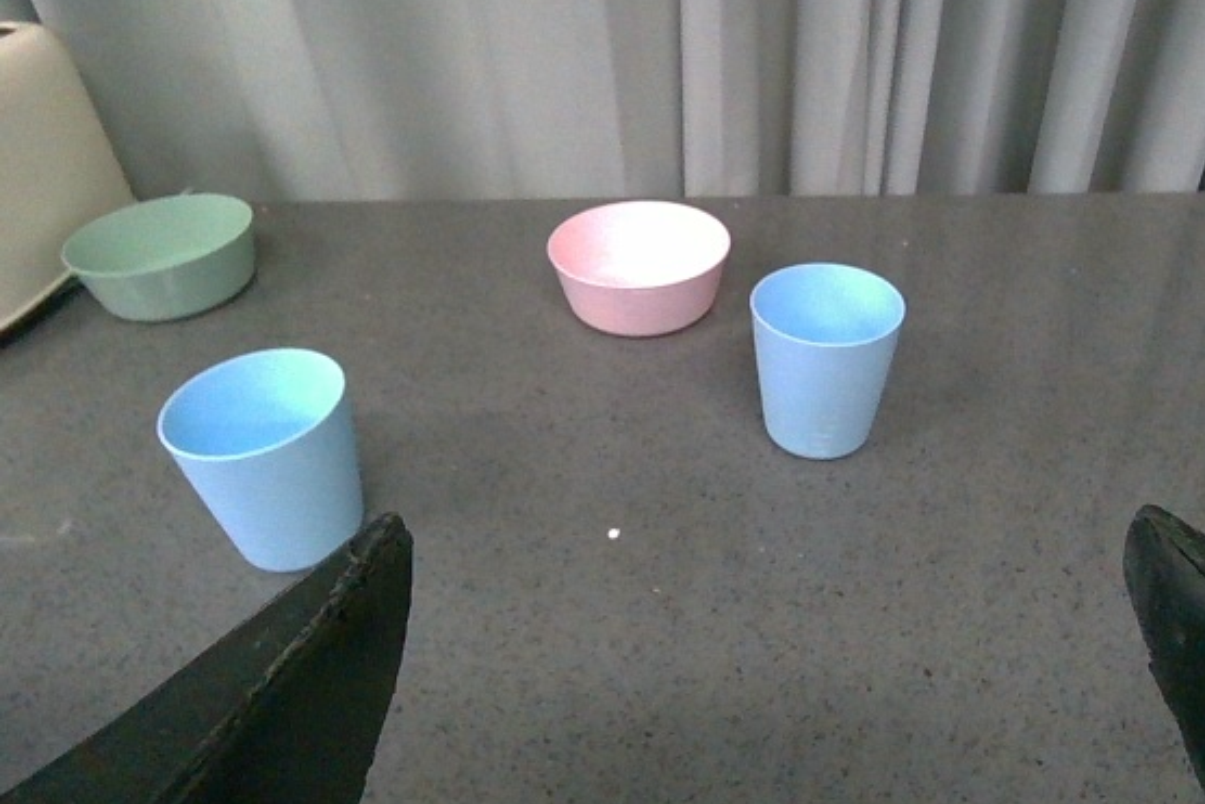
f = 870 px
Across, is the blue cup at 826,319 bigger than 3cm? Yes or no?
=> yes
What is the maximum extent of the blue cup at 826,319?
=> roughly 10.3cm
